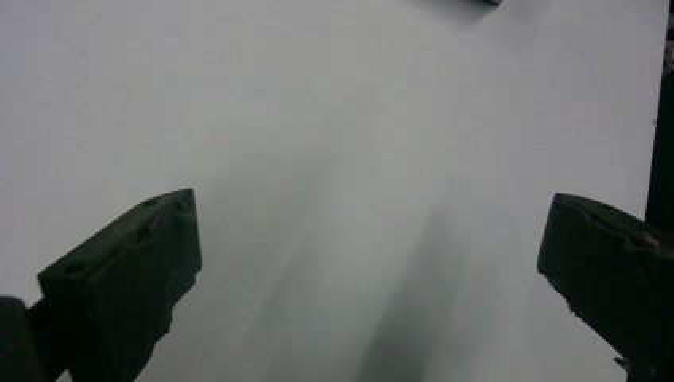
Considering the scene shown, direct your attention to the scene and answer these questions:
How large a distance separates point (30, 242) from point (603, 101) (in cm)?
28.1

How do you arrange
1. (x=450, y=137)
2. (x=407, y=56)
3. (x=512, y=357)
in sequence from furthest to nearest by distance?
(x=407, y=56) → (x=450, y=137) → (x=512, y=357)

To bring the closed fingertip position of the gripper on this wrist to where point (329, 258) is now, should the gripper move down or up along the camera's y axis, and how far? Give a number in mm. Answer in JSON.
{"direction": "down", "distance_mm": 25}

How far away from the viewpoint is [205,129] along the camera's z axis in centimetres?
16.2

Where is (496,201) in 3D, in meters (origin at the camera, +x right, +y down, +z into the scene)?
(0.072, 0.005, 0.156)

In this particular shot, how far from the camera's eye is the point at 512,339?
13.0cm

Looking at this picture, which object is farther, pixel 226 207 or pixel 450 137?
pixel 450 137

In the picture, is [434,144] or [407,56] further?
[407,56]

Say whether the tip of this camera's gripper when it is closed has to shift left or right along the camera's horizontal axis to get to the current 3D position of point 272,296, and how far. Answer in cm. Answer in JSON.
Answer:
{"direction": "left", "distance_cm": 3.4}

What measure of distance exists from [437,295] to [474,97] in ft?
0.354

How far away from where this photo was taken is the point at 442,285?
13.7 cm

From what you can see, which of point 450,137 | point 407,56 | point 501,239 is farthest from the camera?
point 407,56

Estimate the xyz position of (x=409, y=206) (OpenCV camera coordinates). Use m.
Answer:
(0.032, 0.006, 0.152)

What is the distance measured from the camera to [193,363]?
0.119 m

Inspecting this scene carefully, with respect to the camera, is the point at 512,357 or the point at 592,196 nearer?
the point at 512,357

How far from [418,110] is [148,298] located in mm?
148

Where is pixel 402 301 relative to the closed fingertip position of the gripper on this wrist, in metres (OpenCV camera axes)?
(0.016, 0.041, 0.022)

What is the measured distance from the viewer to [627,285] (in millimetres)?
66

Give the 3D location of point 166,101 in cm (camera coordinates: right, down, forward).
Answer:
(-8.3, -4.4, 16.8)

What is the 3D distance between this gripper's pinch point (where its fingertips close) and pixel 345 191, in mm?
42

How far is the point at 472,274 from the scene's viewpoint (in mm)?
140

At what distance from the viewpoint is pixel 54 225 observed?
136 mm

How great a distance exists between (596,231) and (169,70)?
18.9 centimetres

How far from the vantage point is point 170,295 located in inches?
3.00

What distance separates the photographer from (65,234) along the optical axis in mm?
135

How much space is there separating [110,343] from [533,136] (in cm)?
18.9

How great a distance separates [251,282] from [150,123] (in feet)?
0.300
